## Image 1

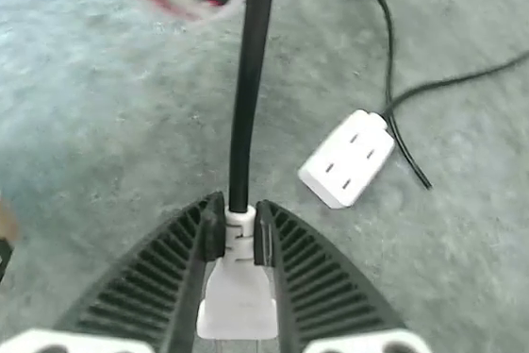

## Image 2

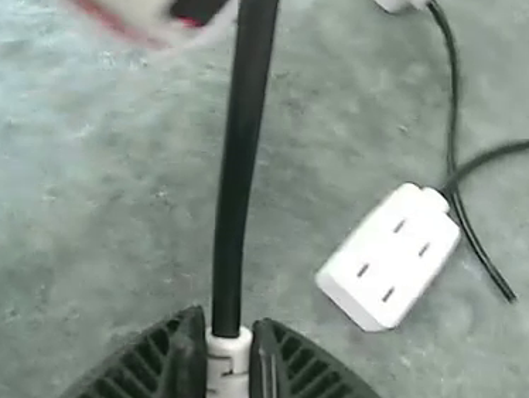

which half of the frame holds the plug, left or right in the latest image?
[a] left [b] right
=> b
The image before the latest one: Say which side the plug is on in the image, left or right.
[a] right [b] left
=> a
